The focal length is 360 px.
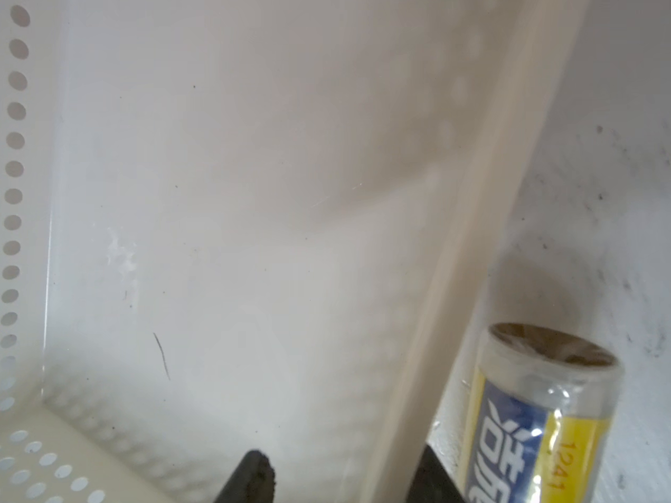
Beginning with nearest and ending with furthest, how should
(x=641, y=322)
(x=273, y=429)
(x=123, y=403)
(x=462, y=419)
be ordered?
(x=641, y=322) → (x=462, y=419) → (x=273, y=429) → (x=123, y=403)

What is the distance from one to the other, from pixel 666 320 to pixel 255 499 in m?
0.139

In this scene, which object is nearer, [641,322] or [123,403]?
[641,322]

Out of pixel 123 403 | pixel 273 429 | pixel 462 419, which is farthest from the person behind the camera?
pixel 123 403

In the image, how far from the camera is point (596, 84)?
0.124 metres

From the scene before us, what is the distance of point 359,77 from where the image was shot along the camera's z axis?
0.142 metres

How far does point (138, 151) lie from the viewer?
18.4 cm

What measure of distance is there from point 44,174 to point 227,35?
13.6 cm

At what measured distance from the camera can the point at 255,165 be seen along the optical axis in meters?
0.159

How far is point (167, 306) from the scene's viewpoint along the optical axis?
18.6 cm

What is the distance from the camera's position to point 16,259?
20.1cm

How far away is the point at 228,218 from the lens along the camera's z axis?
0.167 metres

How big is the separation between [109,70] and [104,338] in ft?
0.455

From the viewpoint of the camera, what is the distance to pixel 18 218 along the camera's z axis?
7.77 inches

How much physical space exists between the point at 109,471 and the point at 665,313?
0.286m

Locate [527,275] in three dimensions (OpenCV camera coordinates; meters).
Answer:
(0.071, 0.009, 0.134)

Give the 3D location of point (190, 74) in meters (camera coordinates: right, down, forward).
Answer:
(-0.068, -0.077, 0.168)

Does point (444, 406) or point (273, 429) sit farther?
point (273, 429)

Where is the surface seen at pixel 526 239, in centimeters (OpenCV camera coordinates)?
(7.0, -0.4, 13.3)

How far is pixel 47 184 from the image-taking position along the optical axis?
20.5 centimetres

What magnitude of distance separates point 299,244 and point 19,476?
8.61 inches

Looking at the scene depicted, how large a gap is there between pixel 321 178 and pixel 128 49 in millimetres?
123

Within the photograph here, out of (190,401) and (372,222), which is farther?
(190,401)
